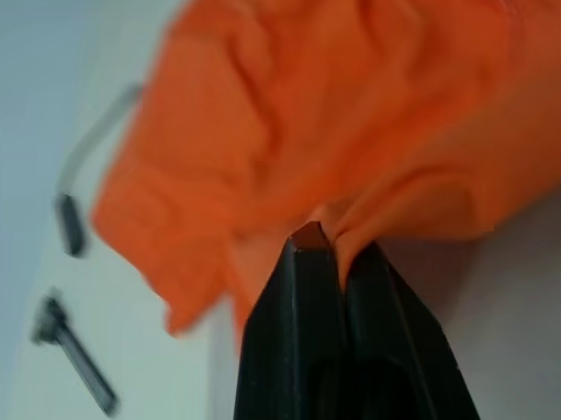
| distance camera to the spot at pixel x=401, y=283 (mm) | 71 |
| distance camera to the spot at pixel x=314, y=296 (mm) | 67 |
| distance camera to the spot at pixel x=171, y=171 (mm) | 300 |
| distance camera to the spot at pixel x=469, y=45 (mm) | 197 |
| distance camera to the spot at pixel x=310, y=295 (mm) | 67 |
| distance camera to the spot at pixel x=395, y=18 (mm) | 223 |
